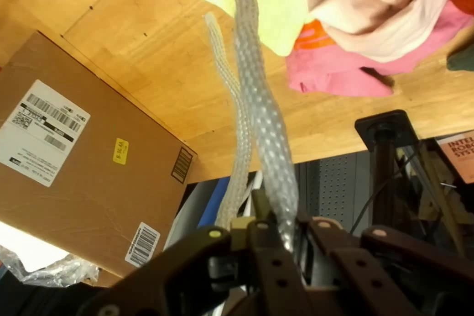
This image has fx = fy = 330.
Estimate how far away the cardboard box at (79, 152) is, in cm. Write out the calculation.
True span ≈ 30.5 cm
Opposite edges: (20, 230), (122, 97)
Span in the image = √((122 - 20)² + (230 - 97)²) = 168 px
Distance from the camera = focal length × true span / span in the image = 330 × 30.5 / 168 = 59.9 cm
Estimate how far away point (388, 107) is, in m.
0.52
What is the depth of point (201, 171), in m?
0.84
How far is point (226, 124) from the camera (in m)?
0.66
